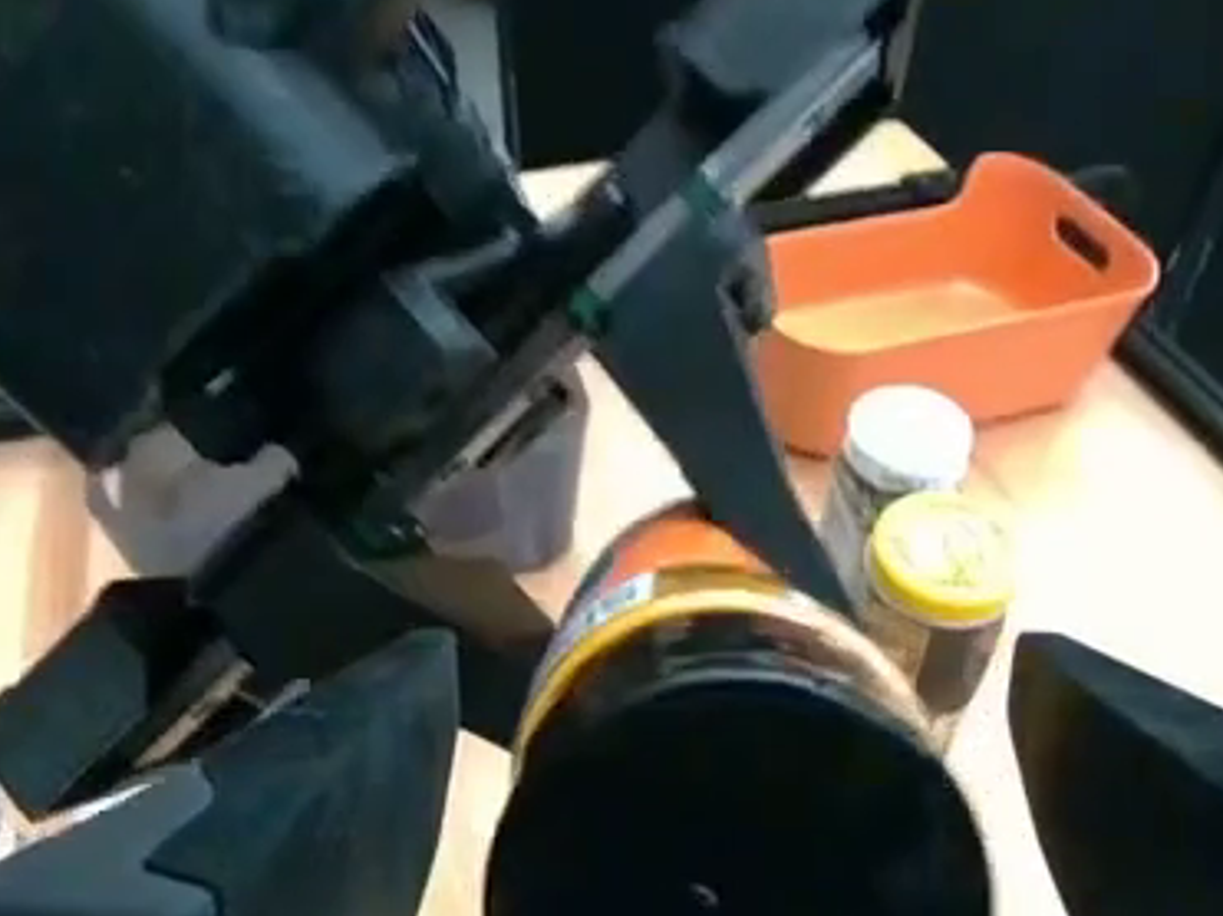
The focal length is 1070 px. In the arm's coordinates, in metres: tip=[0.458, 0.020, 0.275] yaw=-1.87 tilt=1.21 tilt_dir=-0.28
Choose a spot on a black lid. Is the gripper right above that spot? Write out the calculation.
Black lid: pixel (733, 881)
Where the gripper would land: below the picture
Error right in the picture: about -0.003 m
Error up in the picture: about -0.025 m, after correcting for the viewing angle (in raw pixels, the point is above the landing spot)
Picture right, in the arm's axes = (cos(yaw), sin(yaw)) = (cos(-1.87), sin(-1.87)) = (-0.295, -0.956)
Picture up, in the arm's axes = (-sin(yaw), cos(yaw)) = (0.956, -0.295)
Move = error right * picture right + error up * picture up = -0.003 * (-0.295, -0.956) + (-0.025) * (0.956, -0.295) = (-0.023, 0.010) m
New position = tip + move = (0.458, 0.020) + (-0.023, 0.010) = (0.435, 0.030) m
Distance to move = sqrt((-0.023)^2 + 0.010^2) = 0.025 m
Lined up (within 0.02 m)? 0.025 >= 0.02, so no
